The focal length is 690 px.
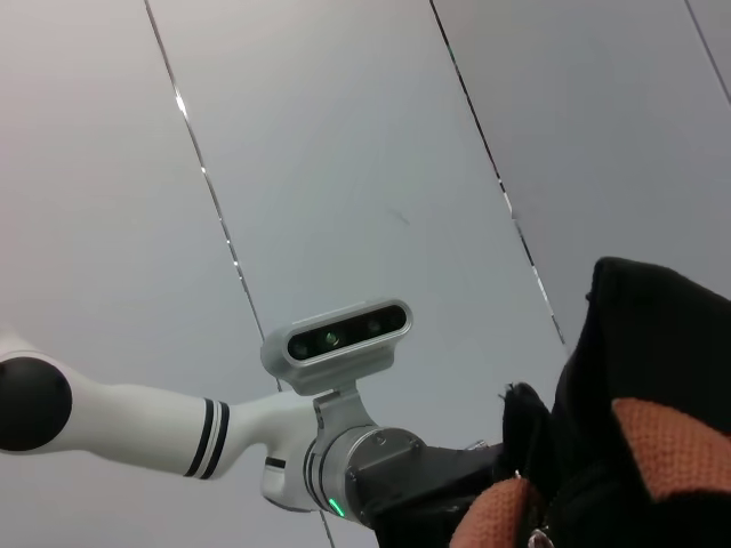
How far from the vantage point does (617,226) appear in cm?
80.7

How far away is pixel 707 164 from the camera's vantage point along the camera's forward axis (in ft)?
2.186

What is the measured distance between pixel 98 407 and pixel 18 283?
432mm

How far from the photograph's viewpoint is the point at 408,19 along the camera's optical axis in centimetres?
97.5

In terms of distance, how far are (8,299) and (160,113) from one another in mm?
290

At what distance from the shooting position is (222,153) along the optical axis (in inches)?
35.31

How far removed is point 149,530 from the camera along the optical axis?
2.722ft

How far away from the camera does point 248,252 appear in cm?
89.4

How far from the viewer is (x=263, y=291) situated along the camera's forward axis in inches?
35.19

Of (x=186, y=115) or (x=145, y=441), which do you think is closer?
(x=145, y=441)

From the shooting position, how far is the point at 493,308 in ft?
3.172

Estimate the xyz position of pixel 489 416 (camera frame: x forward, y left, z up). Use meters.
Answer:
(0.953, -0.160, -0.193)

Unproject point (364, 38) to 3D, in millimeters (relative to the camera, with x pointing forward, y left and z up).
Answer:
(957, 12, 327)

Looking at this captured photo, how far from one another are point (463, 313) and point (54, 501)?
0.556 m

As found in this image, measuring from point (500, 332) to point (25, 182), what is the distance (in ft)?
2.096

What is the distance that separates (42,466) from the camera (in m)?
0.808

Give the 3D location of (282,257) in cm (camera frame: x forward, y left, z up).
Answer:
(90.4, 11.9, 2.4)

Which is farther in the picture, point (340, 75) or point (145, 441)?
point (340, 75)

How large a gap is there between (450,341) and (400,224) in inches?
6.92

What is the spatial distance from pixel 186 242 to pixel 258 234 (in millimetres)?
90
